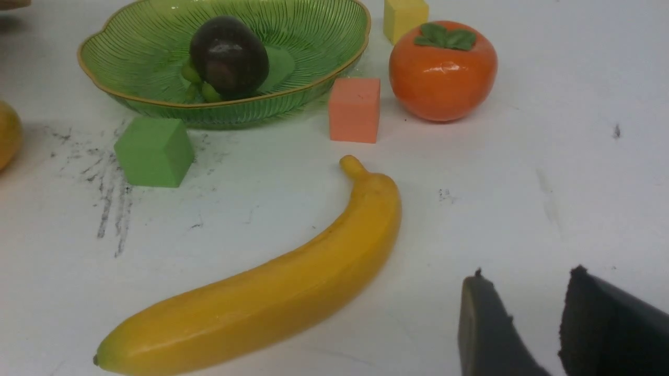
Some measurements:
Q: Estimate depth: pixel (444, 79). [centimeters]
A: Looks like 32.8 centimetres.
Q: Depth reading at pixel (172, 219)? [centimeters]
A: Estimated at 30.7 centimetres.
Q: How much greater is the camera distance to pixel (620, 89) than to pixel (76, 354)? [centimeters]
A: Roughly 15.1 centimetres.
Q: Which of these two is further from the camera: pixel (478, 208), pixel (281, 124)?
A: pixel (281, 124)
Q: Checking: how far is pixel (442, 316) from my camera right now? [centimeters]
A: The camera is 24.6 centimetres from pixel (442, 316).
Q: I'm wondering how far pixel (620, 89) is from pixel (76, 354). [centimeters]
A: Roughly 42.6 centimetres in a straight line.
Q: Find the real distance, not the image one, between pixel (281, 124) and pixel (172, 219). [centimeters]
A: Around 11.9 centimetres, point to point.
